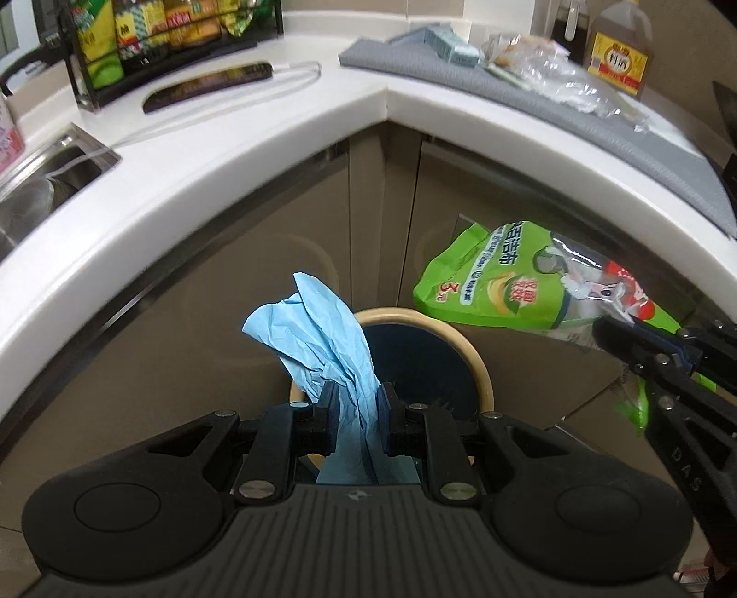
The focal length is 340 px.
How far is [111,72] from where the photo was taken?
13.30 inches

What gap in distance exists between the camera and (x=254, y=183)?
0.801 ft

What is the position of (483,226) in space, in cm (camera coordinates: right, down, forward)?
(14.0, -9.2, 36.5)

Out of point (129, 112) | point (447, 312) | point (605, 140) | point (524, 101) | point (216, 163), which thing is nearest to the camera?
point (447, 312)

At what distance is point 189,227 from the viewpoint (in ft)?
0.709

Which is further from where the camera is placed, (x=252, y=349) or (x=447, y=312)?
(x=252, y=349)

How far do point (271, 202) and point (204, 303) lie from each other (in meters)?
0.107

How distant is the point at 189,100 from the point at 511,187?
36.7 centimetres

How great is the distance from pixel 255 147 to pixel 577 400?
0.519 m

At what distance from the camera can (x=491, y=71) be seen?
34.9 centimetres

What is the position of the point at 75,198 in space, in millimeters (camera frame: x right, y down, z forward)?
(-236, -90, 200)

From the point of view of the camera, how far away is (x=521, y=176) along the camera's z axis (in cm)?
29.2

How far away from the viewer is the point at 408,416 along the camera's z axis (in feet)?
0.344

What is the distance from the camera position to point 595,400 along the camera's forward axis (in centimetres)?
40.0

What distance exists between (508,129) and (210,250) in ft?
0.901

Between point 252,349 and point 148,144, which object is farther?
point 252,349

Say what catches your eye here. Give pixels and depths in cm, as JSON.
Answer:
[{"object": "crumpled blue glove", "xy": [318, 336], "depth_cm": 18.0}, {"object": "white L-shaped counter", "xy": [258, 152], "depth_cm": 23.1}, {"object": "round bin", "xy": [477, 364], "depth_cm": 46.9}]

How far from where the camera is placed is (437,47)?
39.1 centimetres
